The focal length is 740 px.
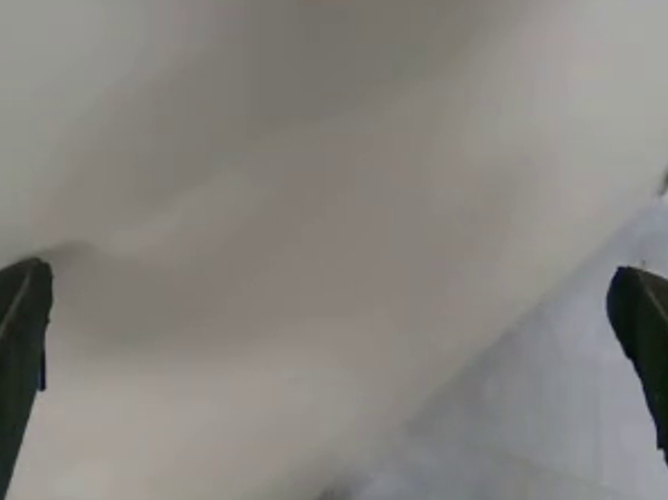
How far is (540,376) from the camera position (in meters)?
0.685

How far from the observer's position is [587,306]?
68.4 centimetres

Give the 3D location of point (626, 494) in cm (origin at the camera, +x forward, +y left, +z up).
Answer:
(64.5, -25.0, -21.1)

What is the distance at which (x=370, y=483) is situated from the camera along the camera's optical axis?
690 mm

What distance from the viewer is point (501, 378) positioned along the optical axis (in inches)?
27.25

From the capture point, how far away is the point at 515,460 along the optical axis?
67.0 cm

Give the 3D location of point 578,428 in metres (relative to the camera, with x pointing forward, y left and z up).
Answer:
(0.666, -0.215, -0.159)

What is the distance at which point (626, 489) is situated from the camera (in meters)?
0.646

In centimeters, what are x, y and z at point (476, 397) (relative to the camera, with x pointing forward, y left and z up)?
(69.3, -13.1, -13.7)

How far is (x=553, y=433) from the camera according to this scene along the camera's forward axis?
0.670 meters

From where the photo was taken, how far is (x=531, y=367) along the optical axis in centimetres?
68.8

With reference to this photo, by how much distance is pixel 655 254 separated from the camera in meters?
0.692
